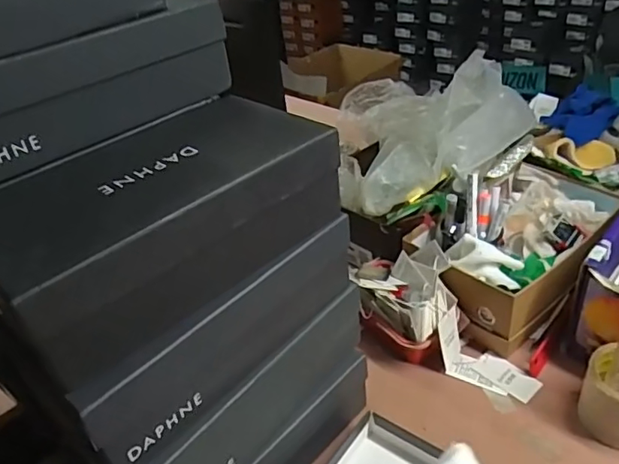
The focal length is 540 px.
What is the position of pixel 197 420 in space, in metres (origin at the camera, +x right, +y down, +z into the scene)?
(-0.097, 0.165, 0.476)

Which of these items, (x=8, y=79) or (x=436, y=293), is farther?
(x=436, y=293)

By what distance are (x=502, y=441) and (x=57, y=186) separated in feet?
1.791

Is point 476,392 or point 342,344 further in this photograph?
point 476,392

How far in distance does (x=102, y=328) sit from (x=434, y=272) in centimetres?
45.1

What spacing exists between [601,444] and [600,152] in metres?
0.512

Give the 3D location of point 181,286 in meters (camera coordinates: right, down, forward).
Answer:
(-0.101, 0.043, 0.432)

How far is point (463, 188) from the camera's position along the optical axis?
2.618 feet

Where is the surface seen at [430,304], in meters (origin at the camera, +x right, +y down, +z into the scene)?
(0.155, 0.093, 0.698)

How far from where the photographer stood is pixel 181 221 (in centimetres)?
41.2

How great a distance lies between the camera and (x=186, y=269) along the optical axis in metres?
0.431

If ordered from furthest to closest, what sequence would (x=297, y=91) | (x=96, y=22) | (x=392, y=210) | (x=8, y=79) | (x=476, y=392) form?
1. (x=297, y=91)
2. (x=392, y=210)
3. (x=476, y=392)
4. (x=96, y=22)
5. (x=8, y=79)

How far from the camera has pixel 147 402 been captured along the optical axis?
42.8 cm

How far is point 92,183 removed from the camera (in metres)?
0.446

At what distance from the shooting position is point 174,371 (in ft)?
1.445

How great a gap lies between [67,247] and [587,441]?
1.933 ft

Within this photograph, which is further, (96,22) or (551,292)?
(551,292)

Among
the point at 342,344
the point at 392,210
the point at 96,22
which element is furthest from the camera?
the point at 392,210

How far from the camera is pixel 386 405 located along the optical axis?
68.2 centimetres

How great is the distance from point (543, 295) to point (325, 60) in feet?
6.737

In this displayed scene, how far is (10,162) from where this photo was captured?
47.3 centimetres

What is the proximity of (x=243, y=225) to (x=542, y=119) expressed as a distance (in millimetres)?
821

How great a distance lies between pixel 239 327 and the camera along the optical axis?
48.0 cm
